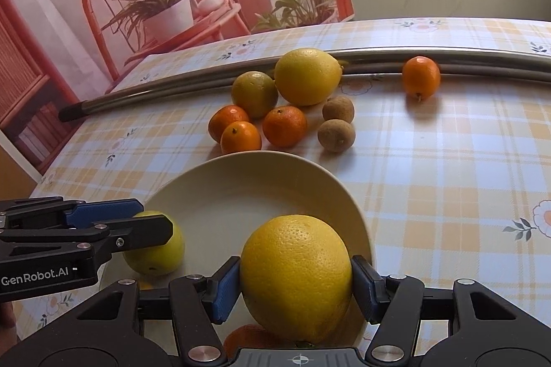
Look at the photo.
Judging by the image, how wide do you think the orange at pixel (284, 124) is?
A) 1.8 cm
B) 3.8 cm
B) 3.8 cm
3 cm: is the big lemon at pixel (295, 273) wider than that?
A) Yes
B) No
A) Yes
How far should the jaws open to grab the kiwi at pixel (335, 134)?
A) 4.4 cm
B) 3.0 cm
B) 3.0 cm
